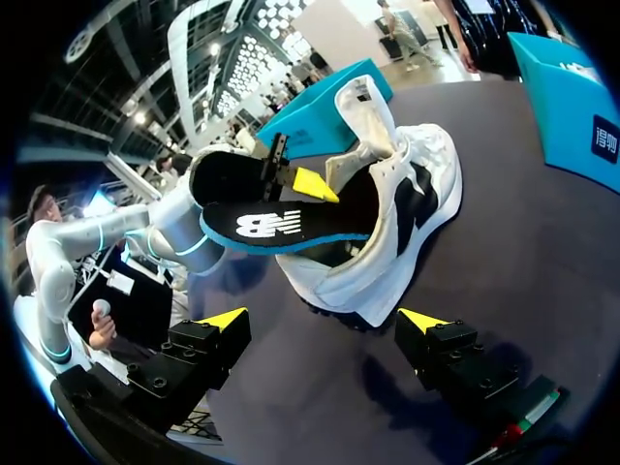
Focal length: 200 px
What's the distance from my viewpoint to the point at x=223, y=111?
533.8 cm
What depth would a depth sensor at the camera report for the point at x=453, y=306?
15.7 cm
distance from camera to the point at x=195, y=282?
66.5 cm
